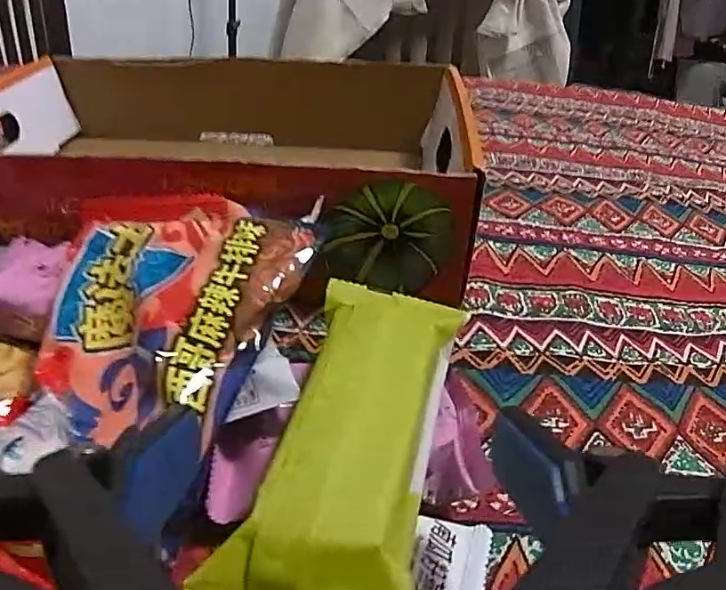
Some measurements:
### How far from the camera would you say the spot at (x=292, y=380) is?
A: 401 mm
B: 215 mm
B: 215 mm

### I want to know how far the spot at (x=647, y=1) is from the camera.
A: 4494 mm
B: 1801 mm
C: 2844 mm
C: 2844 mm

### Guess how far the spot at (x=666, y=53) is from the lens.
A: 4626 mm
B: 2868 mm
B: 2868 mm

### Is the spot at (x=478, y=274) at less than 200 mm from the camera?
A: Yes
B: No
B: No

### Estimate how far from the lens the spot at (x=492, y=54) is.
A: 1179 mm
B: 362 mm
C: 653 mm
A: 1179 mm

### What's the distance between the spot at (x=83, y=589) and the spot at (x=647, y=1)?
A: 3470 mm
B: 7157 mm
A: 3470 mm

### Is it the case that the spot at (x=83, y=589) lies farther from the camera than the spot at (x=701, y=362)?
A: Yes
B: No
B: No

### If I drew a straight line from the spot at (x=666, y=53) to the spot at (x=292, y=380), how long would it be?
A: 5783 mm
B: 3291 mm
B: 3291 mm

